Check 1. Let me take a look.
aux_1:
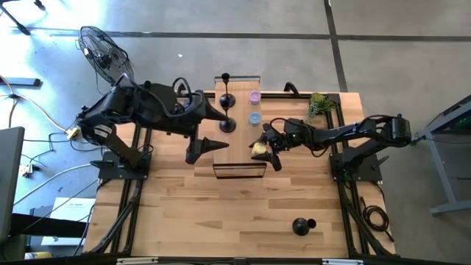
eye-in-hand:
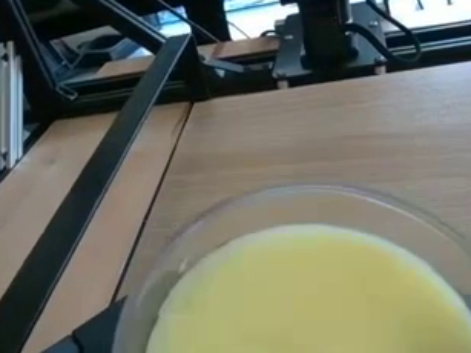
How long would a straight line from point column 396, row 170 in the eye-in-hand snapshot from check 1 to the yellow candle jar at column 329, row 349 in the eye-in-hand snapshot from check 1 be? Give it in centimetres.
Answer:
36
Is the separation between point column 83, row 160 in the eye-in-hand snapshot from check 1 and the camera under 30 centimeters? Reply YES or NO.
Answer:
NO
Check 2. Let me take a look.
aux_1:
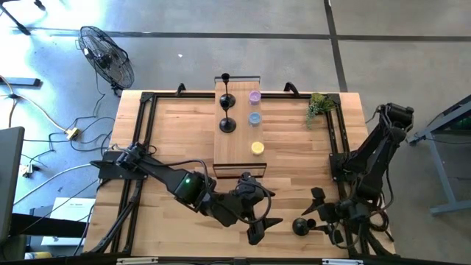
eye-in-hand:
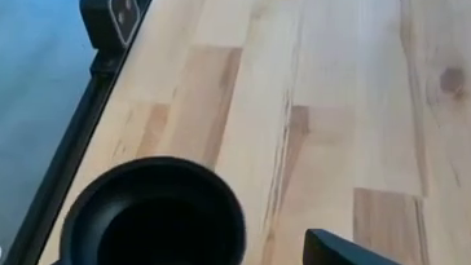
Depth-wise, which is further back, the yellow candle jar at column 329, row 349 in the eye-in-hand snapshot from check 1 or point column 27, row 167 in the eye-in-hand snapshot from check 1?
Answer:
point column 27, row 167 in the eye-in-hand snapshot from check 1
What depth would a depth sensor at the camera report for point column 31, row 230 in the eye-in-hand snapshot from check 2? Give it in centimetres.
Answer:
25
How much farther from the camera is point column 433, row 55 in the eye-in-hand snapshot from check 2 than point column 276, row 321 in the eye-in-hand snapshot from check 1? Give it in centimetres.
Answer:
28
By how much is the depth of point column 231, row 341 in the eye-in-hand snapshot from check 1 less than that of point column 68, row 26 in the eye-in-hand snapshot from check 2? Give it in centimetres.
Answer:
168
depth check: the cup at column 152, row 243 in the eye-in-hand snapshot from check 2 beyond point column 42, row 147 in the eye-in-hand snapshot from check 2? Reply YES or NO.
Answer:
NO
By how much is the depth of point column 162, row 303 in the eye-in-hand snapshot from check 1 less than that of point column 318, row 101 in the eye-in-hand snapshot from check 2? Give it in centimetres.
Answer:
25
